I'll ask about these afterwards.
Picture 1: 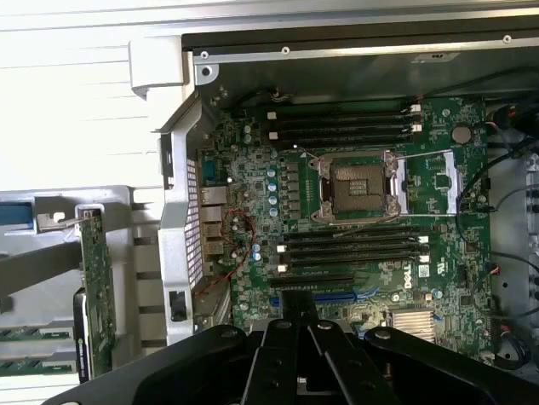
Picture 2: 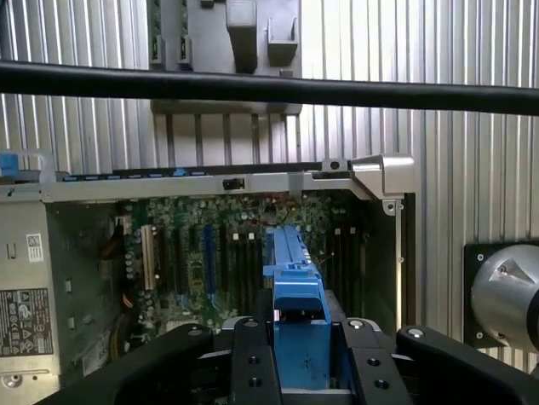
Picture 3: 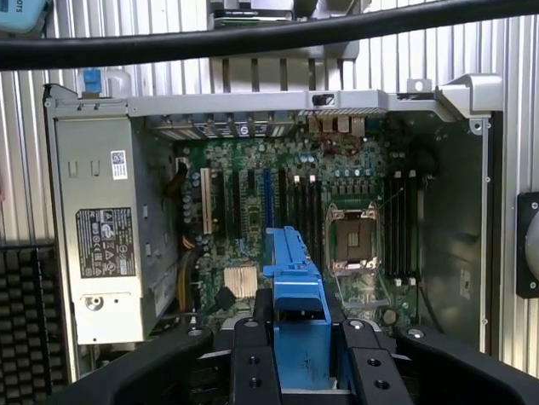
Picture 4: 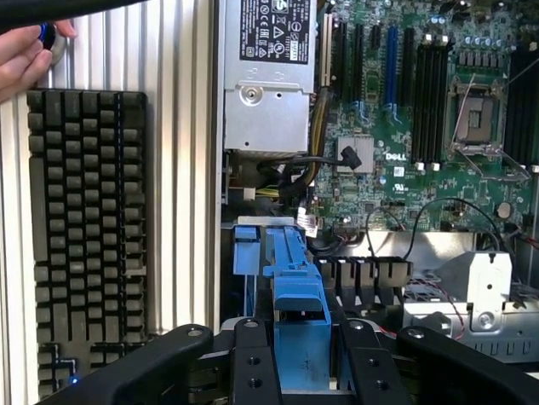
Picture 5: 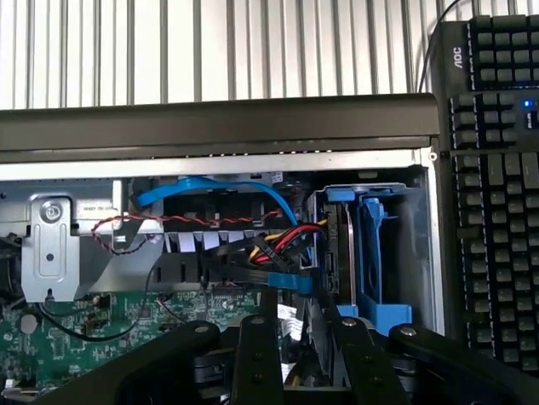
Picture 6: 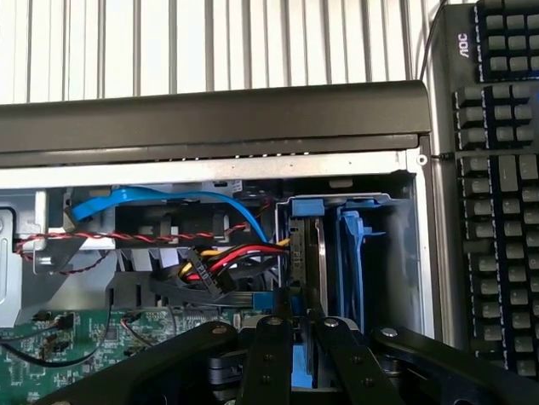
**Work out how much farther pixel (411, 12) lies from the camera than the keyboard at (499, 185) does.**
5.6 centimeters

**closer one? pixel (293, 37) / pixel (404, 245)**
Pixel (404, 245)

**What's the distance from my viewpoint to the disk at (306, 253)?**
17.9 centimeters

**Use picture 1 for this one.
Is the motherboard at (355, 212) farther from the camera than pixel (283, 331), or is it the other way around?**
The motherboard at (355, 212)

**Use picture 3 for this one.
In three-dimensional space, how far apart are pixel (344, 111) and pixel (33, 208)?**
44.1 centimeters

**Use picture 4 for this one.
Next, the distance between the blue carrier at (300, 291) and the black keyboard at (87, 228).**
33.2 centimeters

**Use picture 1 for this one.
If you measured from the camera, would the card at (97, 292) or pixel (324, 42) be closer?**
Pixel (324, 42)

